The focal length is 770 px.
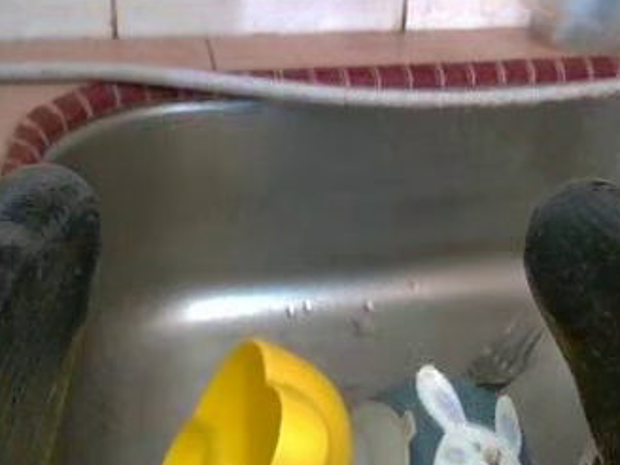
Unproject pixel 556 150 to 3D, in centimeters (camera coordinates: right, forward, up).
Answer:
(14.7, 46.4, 5.0)

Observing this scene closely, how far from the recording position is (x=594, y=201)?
0.315ft

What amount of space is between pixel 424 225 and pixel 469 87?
89 millimetres

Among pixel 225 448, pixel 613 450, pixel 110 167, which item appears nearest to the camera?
pixel 613 450

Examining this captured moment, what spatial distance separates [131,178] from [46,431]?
31.7cm

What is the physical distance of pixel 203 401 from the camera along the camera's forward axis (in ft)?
1.185

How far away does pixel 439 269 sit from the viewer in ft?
1.626

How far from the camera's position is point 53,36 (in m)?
0.447

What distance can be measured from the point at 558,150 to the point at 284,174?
16.7 cm

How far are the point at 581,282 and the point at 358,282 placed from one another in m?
0.392

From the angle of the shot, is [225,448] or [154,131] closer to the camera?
[225,448]

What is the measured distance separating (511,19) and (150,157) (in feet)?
0.876

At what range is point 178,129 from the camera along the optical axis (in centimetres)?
40.1

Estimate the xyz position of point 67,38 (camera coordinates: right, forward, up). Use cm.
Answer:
(-14.9, 44.9, 11.9)

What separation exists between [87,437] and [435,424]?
16.8cm

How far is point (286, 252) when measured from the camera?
1.518 feet

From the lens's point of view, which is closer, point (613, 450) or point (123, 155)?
point (613, 450)

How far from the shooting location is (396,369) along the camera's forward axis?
1.499 ft

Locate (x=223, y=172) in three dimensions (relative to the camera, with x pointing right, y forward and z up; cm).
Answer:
(-4.8, 42.3, 3.4)

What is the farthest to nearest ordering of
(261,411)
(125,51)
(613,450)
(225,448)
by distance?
(125,51)
(225,448)
(261,411)
(613,450)

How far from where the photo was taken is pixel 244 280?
1.513 ft

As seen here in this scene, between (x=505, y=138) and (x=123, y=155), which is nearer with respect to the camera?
(x=123, y=155)

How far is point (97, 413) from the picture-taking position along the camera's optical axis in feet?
1.256
